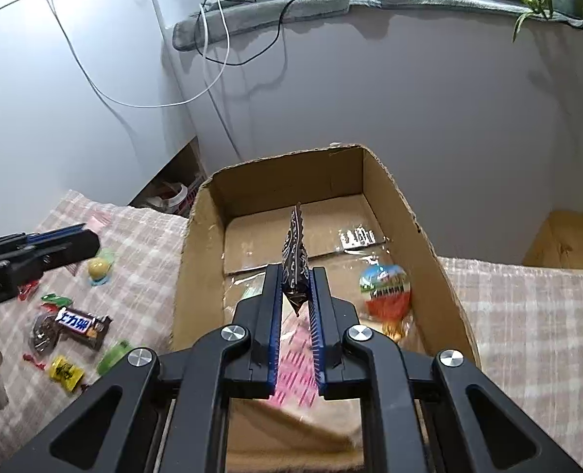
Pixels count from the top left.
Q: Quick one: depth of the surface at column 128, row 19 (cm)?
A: I'd say 44.7 centimetres.
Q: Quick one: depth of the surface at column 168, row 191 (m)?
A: The surface at column 168, row 191 sits about 0.819 metres away.
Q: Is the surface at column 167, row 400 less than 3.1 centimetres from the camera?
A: no
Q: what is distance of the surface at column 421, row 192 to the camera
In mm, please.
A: The surface at column 421, row 192 sits about 637 millimetres away.
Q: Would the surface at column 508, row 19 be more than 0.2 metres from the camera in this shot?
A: yes
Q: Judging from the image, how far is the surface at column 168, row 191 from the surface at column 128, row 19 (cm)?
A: Just about 49.8 centimetres.
